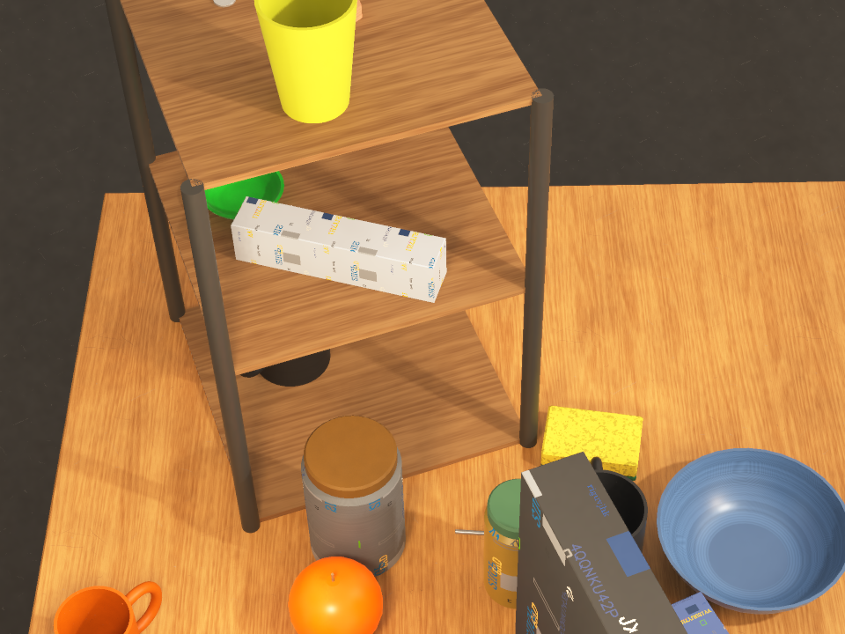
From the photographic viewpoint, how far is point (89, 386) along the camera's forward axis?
5.636 ft

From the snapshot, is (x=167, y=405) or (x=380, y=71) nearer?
(x=380, y=71)

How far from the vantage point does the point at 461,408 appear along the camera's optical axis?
1680 millimetres

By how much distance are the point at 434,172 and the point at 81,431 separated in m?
0.439

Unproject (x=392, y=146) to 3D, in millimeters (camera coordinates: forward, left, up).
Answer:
(1609, 29, 162)

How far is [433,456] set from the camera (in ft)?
5.388

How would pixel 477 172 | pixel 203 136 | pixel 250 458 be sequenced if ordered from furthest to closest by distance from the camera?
pixel 477 172
pixel 250 458
pixel 203 136

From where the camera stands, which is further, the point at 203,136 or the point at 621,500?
the point at 621,500

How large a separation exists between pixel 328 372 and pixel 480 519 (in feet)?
0.760

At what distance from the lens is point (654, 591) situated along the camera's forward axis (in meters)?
1.237

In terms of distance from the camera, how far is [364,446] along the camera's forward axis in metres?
1.481

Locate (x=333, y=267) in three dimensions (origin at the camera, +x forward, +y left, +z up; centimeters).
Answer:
(148.3, 7.8, 4.3)

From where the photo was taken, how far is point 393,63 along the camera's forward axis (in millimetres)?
1351

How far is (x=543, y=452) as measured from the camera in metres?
1.618

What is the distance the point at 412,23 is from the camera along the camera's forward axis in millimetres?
1384

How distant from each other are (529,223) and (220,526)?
433 mm

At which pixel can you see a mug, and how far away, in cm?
[106,610], 149.0 cm

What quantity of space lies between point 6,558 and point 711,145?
1.326 meters

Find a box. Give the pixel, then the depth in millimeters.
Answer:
(340, 248), 1462 millimeters
